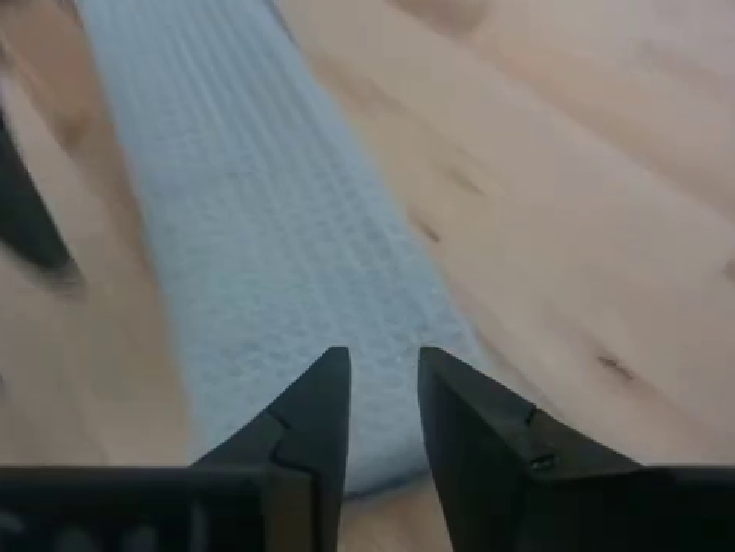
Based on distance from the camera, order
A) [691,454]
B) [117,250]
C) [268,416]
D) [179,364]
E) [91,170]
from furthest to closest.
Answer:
1. [91,170]
2. [117,250]
3. [179,364]
4. [691,454]
5. [268,416]

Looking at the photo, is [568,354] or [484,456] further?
[568,354]

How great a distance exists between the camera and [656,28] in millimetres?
228

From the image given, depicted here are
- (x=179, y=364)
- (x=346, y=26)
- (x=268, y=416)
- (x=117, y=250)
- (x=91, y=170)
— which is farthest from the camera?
(x=346, y=26)

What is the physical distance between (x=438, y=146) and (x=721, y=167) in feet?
0.341

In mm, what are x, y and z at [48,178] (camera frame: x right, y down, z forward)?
(-146, -45, 217)

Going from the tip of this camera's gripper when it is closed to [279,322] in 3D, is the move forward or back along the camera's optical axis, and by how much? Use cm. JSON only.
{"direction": "forward", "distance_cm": 5.5}

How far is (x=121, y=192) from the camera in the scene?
0.209 m

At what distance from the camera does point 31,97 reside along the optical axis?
0.245 meters

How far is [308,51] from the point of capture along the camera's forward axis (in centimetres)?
24.1

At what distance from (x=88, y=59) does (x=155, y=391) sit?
0.642 feet

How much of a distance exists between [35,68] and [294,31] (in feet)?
0.471

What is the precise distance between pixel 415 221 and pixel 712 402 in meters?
0.109

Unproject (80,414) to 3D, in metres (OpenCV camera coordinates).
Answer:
(-0.099, 0.048, 0.164)

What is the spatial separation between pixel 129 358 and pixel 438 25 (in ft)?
0.673

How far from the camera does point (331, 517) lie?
2.87 inches

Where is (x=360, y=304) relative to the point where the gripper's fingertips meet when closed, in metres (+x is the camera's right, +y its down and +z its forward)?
(-0.006, -0.010, 0.057)

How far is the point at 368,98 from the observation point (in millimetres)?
223

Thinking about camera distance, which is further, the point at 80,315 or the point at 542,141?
the point at 542,141

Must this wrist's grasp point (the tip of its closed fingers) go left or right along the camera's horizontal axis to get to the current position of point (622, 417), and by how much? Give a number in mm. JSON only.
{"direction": "right", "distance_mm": 72}

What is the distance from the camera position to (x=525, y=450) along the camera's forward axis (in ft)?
0.206

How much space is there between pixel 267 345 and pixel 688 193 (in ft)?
0.526

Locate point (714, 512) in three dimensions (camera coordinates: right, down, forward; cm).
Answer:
(2.5, 1.7, 3.7)

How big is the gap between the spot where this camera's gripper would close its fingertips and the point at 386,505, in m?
0.059

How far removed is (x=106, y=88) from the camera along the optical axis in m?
0.237

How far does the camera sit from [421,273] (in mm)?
172

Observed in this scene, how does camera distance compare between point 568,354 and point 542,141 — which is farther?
point 542,141
